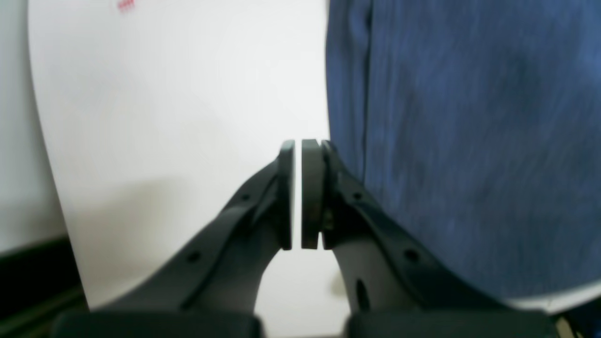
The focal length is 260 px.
Q: Quick one: depth of pixel column 307, row 265 (inches)?
A: 9.8 inches
Q: From the camera's point of view, which is nearer: pixel column 123, row 214 or pixel column 484, row 166?
A: pixel column 484, row 166
Q: In this picture, how far from the camera is pixel column 147, row 86 (inches)?
A: 11.2 inches
Q: Is pixel column 180, row 28 further back in the scene than pixel column 76, row 209? Reply YES or NO.
A: NO
Q: Give an estimate of the distance between pixel column 147, row 86 and pixel column 329, row 299. Report lengths in inches.
A: 11.8 inches
Q: Pixel column 329, row 299 is how far from the camera (inches)?
A: 9.6 inches
